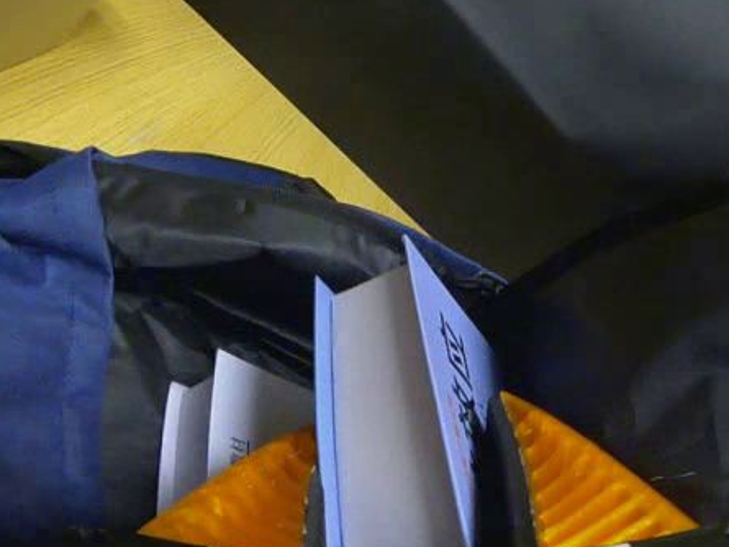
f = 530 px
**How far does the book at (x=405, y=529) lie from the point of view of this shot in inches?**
4.1 inches.

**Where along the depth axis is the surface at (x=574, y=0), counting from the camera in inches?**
14.5 inches.

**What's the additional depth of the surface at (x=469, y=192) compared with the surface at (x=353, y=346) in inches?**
14.2 inches.

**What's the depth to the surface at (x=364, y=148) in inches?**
19.6 inches.

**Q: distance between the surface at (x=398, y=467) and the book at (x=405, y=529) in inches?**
0.7 inches.

